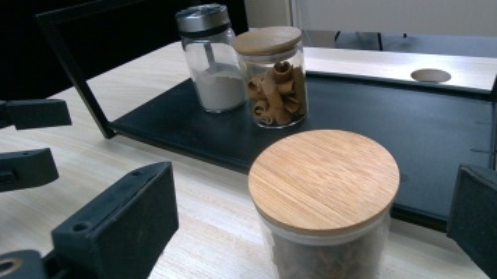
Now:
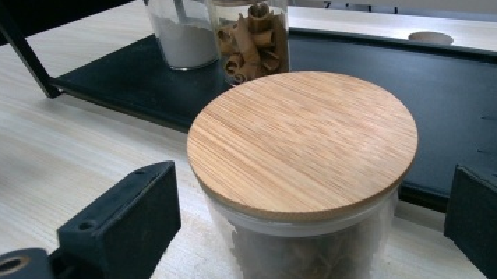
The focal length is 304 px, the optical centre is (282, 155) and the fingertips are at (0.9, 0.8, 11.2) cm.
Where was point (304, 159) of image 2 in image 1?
[325, 195]
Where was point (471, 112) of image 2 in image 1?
[461, 145]
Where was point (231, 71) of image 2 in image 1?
[258, 114]
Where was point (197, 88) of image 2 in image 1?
[230, 128]
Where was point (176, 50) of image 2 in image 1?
[211, 96]
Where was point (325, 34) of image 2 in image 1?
[337, 76]
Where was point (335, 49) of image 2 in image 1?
[346, 90]
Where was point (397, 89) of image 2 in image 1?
[399, 126]
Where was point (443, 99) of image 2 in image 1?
[438, 134]
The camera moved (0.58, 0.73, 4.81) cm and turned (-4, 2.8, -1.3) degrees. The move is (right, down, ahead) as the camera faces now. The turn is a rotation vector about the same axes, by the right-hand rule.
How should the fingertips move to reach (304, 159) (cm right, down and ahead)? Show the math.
Match in image 1: (325, 195)
Lens distortion: small
Corrected for the turn = (325, 195) rotated by (4, -2.8, 1.3) degrees = (309, 174)
Disparity in y = 174 − 159 = 15 px
Pixels from centre = 174 − 155 = 19 px
Depth = (focal length × move down − pixels from centre × move ahead) ÷ disparity = (304 × 0.73 − 19 × 4.81) ÷ 15 = (221.92 − 91.39) ÷ 15 = 130.53 ÷ 15 = 8.7 cm
Right of the camera = (x − centre x) × depth ÷ focal length = (304 − 282) × 8.7 ÷ 304 = 0.6 cm
Down from the camera = (y − centre y) × depth ÷ focal length = (159 − 155) × 8.7 ÷ 304 = 0.1 cm
From the fingertips = (right, down, depth) − fingertips = (0.6, 0.1, 8.7) − (0.9, 0.8, 11.2) = (-0.3, -0.7, -2.5) cm
Between the fingers? maybe
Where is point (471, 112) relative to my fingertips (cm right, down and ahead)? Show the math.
Match in image 1: (461, 145)
Lens distortion: small
Corrected for the turn = (461, 145) rotated by (4, -2.8, 1.3) degrees = (443, 128)
Disparity in x = 443 − 471 = -28 px
Pixels from centre = 443 − 282 = 161 px
Depth = (focal length × move right − pixels from centre × move ahead) ÷ disparity = (304 × 0.58 − 161 × 4.81) ÷ (-28) = (176.32 − 774.41) ÷ (-28) = -598.09 ÷ (-28) = 21.4 cm
Right of the camera = (x − centre x) × depth ÷ focal length = (471 − 282) × 21.4 ÷ 304 = 13.3 cm
Down from the camera = (y − centre y) × depth ÷ focal length = (112 − 155) × 21.4 ÷ 304 = -3.0 cm
From the fingertips = (right, down, depth) − fingertips = (13.3, -3.0, 21.4) − (0.9, 0.8, 11.2) = (12.4, -3.8, 10.2) cm
Between the fingers? no
